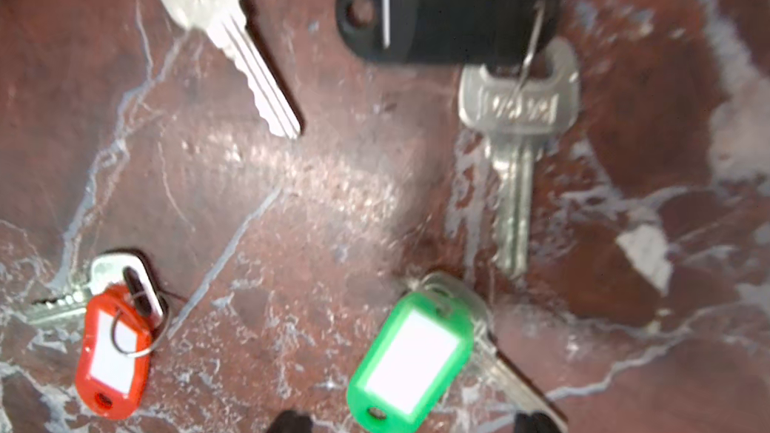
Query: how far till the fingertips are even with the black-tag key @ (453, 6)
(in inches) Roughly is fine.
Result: 2 inches
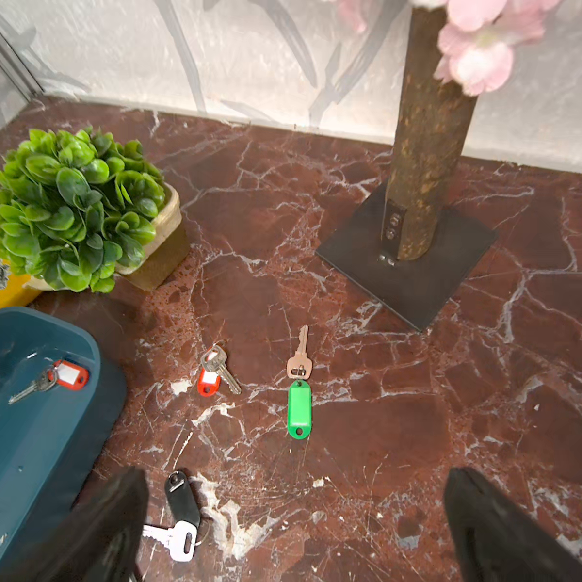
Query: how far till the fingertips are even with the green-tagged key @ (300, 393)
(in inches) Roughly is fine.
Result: 7 inches
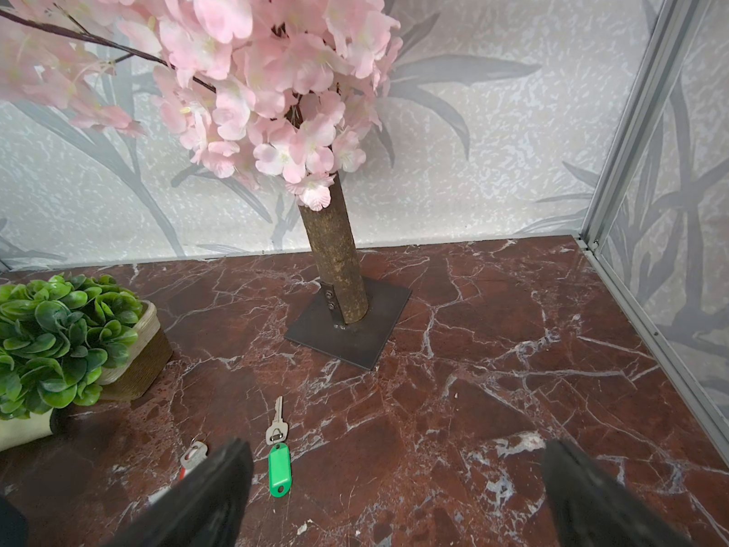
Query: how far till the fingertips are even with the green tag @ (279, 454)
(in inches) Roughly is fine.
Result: 6 inches
